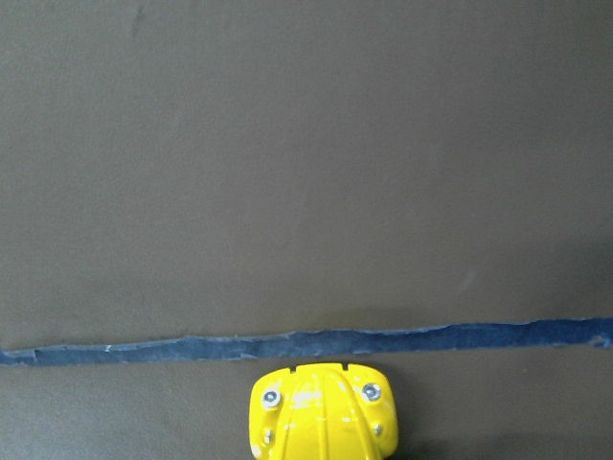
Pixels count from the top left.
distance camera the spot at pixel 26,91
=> about 13.8 cm
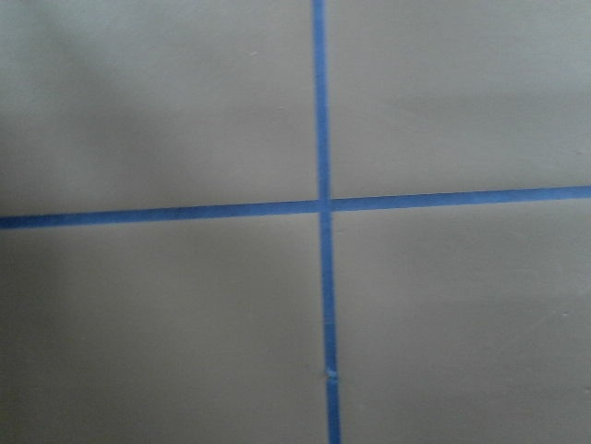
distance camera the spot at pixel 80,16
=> about 33.6 cm
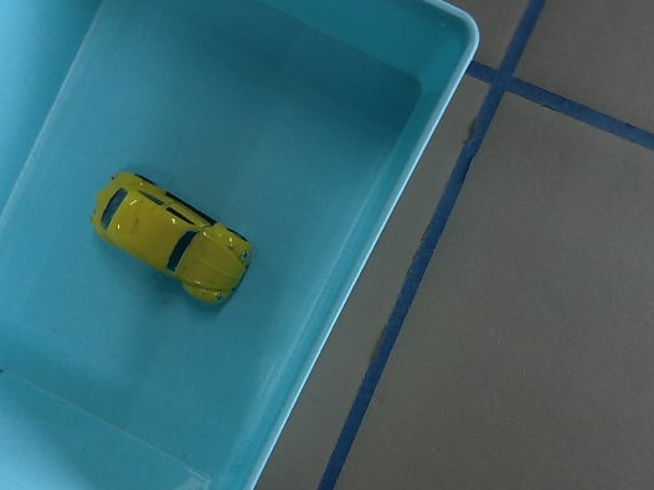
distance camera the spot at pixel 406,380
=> about 39.3 cm
